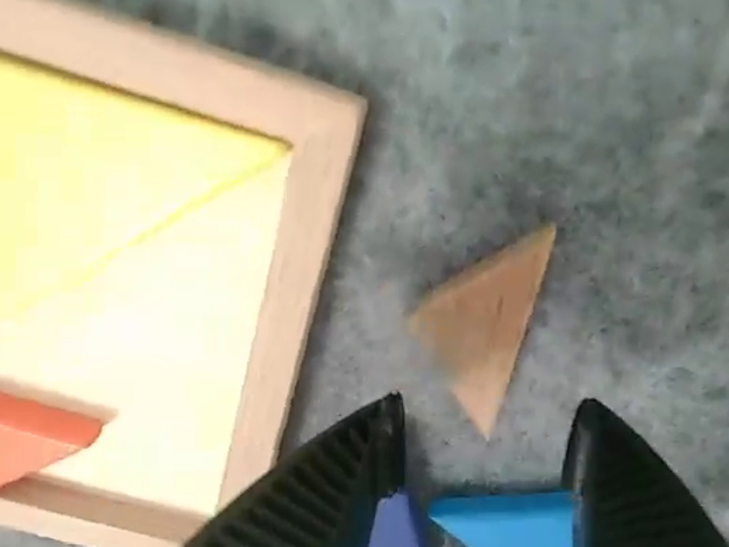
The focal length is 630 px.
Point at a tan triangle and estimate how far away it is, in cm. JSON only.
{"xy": [472, 322], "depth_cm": 12.8}
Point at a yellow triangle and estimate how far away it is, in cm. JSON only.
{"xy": [97, 166], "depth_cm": 11.3}
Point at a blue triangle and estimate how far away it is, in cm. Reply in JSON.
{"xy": [521, 533], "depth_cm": 15.0}
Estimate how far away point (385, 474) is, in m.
0.115
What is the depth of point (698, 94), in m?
0.113
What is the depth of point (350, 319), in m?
0.135
